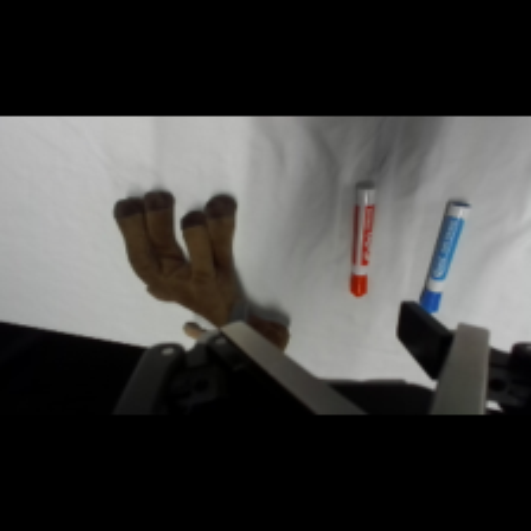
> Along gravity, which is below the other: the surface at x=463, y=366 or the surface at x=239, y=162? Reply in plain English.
The surface at x=239, y=162 is lower.
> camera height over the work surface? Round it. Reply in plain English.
It's 0.32 m up.
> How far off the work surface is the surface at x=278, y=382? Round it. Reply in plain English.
Its height is 0.26 m.
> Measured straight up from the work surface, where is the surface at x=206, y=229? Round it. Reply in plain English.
It's 0.02 m up.
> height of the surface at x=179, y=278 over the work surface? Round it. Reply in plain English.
Its height is 0.04 m.
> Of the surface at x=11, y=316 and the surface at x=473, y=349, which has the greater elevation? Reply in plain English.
It's the surface at x=473, y=349.
